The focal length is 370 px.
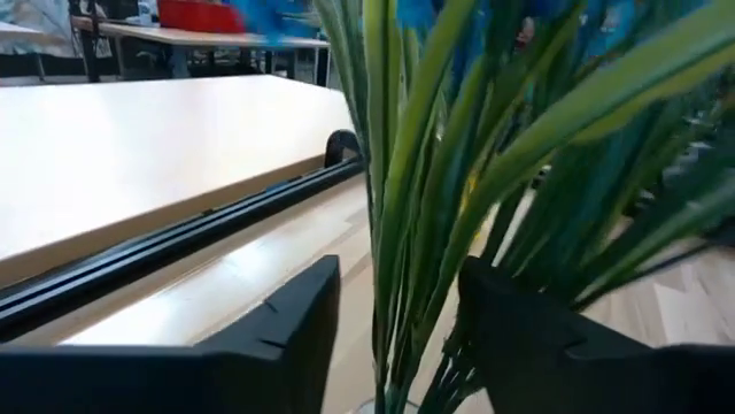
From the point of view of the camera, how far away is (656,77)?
2.50 inches

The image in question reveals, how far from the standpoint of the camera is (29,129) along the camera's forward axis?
2.020ft

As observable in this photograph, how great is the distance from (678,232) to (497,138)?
0.049 m

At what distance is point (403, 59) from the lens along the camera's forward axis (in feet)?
0.269

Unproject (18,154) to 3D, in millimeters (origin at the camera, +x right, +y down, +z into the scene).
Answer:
(-497, -79, 522)

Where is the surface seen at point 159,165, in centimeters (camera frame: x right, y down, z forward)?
(-31.3, -6.7, 54.9)

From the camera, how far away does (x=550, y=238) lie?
0.325ft

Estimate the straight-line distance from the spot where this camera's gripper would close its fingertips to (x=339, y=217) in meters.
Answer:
0.358

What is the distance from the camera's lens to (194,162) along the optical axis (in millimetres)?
571

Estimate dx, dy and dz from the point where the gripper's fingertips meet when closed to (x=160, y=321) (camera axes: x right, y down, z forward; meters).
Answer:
(-0.170, 0.066, 0.172)

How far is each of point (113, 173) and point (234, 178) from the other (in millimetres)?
160

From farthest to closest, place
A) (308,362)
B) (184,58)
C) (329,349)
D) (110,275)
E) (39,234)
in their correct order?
(184,58) > (39,234) > (110,275) > (329,349) > (308,362)

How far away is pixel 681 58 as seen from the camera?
0.061 meters

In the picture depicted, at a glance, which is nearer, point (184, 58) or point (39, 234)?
point (39, 234)

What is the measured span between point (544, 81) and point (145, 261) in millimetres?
346

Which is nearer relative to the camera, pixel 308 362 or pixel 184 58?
pixel 308 362

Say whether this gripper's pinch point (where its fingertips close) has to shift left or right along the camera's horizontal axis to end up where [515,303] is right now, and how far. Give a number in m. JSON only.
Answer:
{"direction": "right", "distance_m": 0.020}

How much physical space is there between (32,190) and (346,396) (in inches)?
17.89

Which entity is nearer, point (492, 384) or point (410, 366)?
point (492, 384)

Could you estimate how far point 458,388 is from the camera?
10.9cm

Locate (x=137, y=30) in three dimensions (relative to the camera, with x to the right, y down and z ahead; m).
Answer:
(-1.481, -1.143, 2.343)

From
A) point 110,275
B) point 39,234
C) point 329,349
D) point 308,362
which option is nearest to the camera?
point 308,362

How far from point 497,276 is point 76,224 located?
1.476ft

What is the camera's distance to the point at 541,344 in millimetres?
66

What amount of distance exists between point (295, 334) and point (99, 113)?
35.12 inches

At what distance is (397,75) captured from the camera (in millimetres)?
84

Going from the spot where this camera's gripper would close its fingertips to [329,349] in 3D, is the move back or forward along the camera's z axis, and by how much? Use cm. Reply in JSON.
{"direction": "back", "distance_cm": 2.0}
